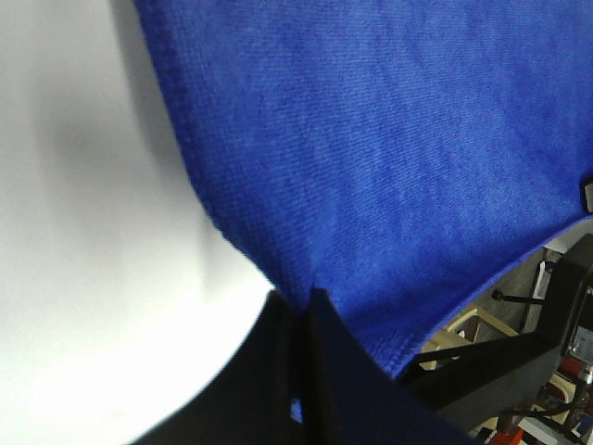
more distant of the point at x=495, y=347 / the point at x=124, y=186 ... the point at x=495, y=347
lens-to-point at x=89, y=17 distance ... 11.4 cm
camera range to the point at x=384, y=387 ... 7.5 cm
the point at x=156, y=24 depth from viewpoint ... 12.4 cm
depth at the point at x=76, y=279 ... 13.4 cm
